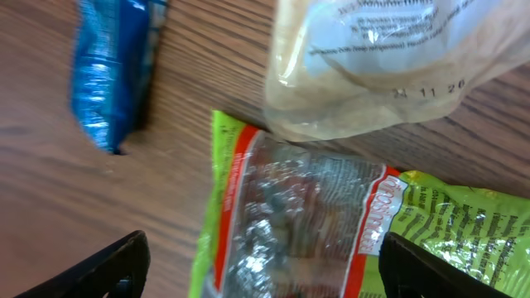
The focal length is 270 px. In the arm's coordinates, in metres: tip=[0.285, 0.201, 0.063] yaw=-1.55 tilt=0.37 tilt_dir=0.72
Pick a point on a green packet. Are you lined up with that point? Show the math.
Green packet: pixel (306, 205)
Spot straight below the gripper: (289, 192)
Offset right in the image ≈ 0.010 m
Offset up in the image ≈ -0.008 m
Image right, in the arm's axes = (cos(yaw), sin(yaw)) = (cos(-1.55), sin(-1.55)) = (0.021, -1.000)
Image up, in the arm's axes = (-sin(yaw), cos(yaw)) = (1.000, 0.021)
Move = offset right × image right + offset up × image up = 0.010 × (0.021, -1.000) + (-0.008) × (1.000, 0.021) = (-0.008, -0.010) m
Goal = tip + move = (0.285, 0.201) + (-0.008, -0.010) = (0.277, 0.191) m
Distance to move = √((-0.008)² + (-0.010)²) = 0.013 m
Lined up (within 0.02 m)? 0.013 < 0.02, so yes
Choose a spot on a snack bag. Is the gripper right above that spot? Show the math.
Snack bag: pixel (379, 62)
Spot straight below the gripper: (289, 192)
Offset right in the image ≈ 0.039 m
Offset up in the image ≈ 0.065 m
Image right, in the arm's axes = (cos(yaw), sin(yaw)) = (cos(-1.55), sin(-1.55)) = (0.021, -1.000)
Image up, in the arm's axes = (-sin(yaw), cos(yaw)) = (1.000, 0.021)
Move = offset right × image right + offset up × image up = 0.039 × (0.021, -1.000) + 0.065 × (1.000, 0.021) = (0.066, -0.038) m
Goal = tip + move = (0.285, 0.201) + (0.066, -0.038) = (0.351, 0.163) m
Distance to move = √(0.066² + (-0.038)²) = 0.076 m
Lined up (within 0.02 m)? 0.076 ≥ 0.02, so no
